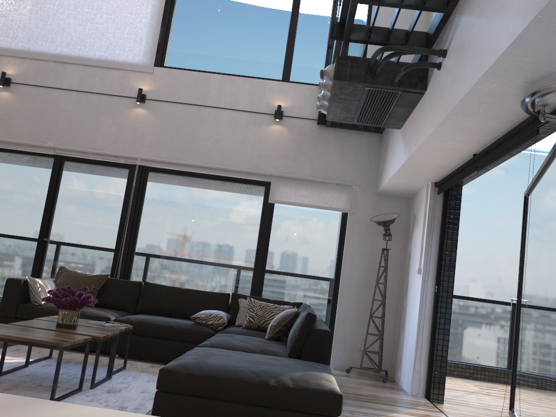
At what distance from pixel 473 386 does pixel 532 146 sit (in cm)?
352

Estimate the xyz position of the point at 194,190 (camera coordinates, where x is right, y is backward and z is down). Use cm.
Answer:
(-101, -625, -22)

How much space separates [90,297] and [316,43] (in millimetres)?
4269

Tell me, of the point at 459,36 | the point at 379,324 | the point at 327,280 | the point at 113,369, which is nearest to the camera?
the point at 459,36

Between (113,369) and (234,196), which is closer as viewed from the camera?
(113,369)

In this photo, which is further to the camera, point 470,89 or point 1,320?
point 1,320

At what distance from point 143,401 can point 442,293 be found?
296cm

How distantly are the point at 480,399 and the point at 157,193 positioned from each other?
168 inches

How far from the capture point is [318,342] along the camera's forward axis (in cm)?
372

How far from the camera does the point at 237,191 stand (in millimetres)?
6235

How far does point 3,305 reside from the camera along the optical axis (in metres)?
4.82

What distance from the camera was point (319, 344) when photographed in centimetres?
372

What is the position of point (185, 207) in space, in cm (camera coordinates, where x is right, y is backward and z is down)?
(-112, -623, -1)

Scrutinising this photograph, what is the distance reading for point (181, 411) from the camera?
2715 mm

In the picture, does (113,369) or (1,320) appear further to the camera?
(1,320)

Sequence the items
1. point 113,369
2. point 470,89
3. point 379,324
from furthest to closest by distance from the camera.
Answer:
point 379,324 → point 113,369 → point 470,89

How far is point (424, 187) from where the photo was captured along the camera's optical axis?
5329mm

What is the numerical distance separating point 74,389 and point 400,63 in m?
3.30

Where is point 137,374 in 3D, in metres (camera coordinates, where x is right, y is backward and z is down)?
(-1.11, -4.09, 1.32)

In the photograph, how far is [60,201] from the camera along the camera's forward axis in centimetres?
629

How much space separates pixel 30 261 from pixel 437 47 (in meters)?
5.11

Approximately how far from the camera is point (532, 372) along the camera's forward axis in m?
3.64

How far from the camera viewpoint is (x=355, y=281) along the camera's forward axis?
5.95 meters
